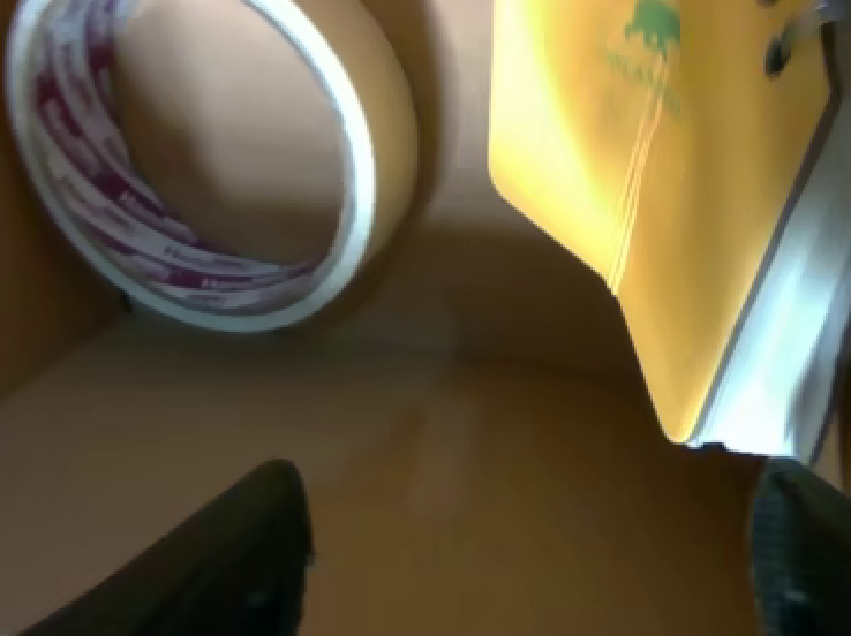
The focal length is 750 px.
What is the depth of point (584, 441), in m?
0.173
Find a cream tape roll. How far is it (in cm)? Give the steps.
Pixel: (234, 293)
Edge pixels: (12, 130), (416, 130)
Span in pixels = 416 - 12 = 404 px
Actual span ≈ 9.2 cm
Distance from the camera = focal length · actual span / span in pixels = 750 · 9.2 / 404 = 17.1 cm
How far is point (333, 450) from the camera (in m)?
0.168
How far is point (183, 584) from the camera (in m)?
0.064
